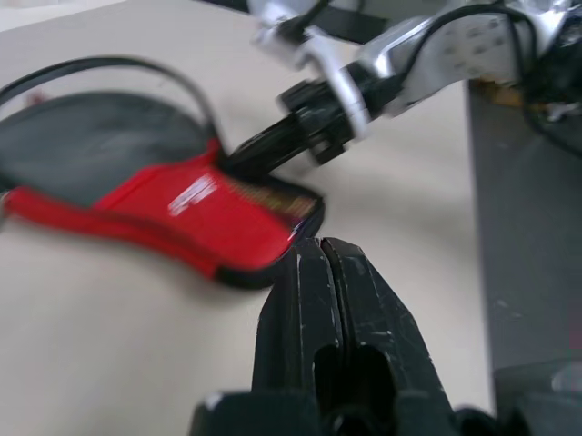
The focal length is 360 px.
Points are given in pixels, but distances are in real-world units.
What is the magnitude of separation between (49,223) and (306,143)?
0.18m

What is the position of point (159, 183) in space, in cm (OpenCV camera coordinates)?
(-9.1, -2.6, 24.9)

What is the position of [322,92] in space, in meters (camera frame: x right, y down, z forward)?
(0.023, -0.092, 0.253)

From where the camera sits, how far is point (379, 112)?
28.0 cm

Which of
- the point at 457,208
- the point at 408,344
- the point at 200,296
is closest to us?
the point at 408,344

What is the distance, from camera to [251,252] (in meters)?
0.22

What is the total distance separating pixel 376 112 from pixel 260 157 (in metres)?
0.10

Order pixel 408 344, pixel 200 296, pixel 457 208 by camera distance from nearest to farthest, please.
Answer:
pixel 408 344 → pixel 200 296 → pixel 457 208

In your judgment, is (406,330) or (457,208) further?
(457,208)

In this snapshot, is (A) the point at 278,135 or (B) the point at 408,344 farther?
(A) the point at 278,135

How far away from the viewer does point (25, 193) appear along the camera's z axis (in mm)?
228

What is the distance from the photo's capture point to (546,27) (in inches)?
9.12

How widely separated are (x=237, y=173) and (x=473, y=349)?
0.20 metres

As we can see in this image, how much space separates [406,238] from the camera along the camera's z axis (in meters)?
0.28

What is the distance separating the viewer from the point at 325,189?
0.31 m

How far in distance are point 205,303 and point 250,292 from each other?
28 millimetres

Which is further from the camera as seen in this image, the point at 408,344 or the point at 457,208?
the point at 457,208

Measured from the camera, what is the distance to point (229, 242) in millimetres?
224

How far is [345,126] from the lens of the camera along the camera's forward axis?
0.26m

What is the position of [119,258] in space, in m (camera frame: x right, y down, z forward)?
(-0.111, 0.024, 0.231)

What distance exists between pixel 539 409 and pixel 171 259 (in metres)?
0.22

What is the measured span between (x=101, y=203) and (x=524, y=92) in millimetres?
305

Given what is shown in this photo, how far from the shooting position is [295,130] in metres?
0.27
